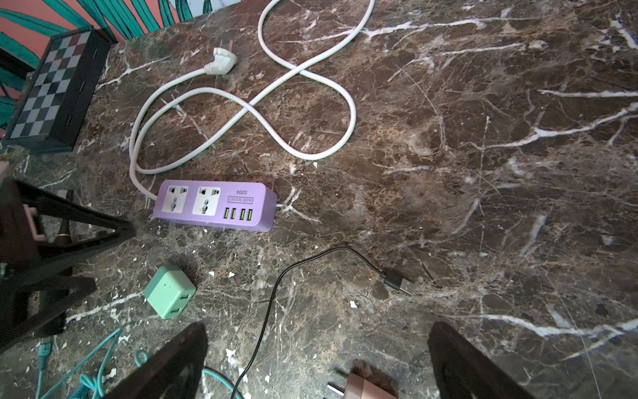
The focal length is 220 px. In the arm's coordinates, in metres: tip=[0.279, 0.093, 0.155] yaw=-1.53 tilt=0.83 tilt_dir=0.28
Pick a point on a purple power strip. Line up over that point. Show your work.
Purple power strip: pixel (218, 204)
Going straight down, the gripper lands at: (353, 307)
Gap right in the image ~ -0.152 m
Gap up in the image ~ 0.106 m
Image right, in the arm's axes = (cos(yaw), sin(yaw)) = (cos(-1.53), sin(-1.53)) = (0.041, -0.999)
Image up, in the arm's axes = (-sin(yaw), cos(yaw)) = (0.999, 0.041)
Move = gap right * image right + gap up * image up = -0.152 * (0.041, -0.999) + 0.106 * (0.999, 0.041) = (0.100, 0.156) m
New position = tip + move = (0.279, 0.093) + (0.100, 0.156) = (0.379, 0.249) m
Distance to move = sqrt(0.100**2 + 0.156**2) = 0.185 m
Already lined up (within 0.02 m)? 0.185 >= 0.02, so no
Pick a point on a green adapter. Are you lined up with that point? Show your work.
Green adapter: pixel (169, 291)
Going straight down, the gripper lands at: (353, 307)
Gap right in the image ~ -0.210 m
Gap up in the image ~ 0.014 m
Image right, in the arm's axes = (cos(yaw), sin(yaw)) = (cos(-1.53), sin(-1.53)) = (0.041, -0.999)
Image up, in the arm's axes = (-sin(yaw), cos(yaw)) = (0.999, 0.041)
Move = gap right * image right + gap up * image up = -0.210 * (0.041, -0.999) + 0.014 * (0.999, 0.041) = (0.005, 0.210) m
New position = tip + move = (0.279, 0.093) + (0.005, 0.210) = (0.284, 0.303) m
Distance to move = sqrt(0.005**2 + 0.210**2) = 0.210 m
Lined up (within 0.02 m)? 0.210 >= 0.02, so no
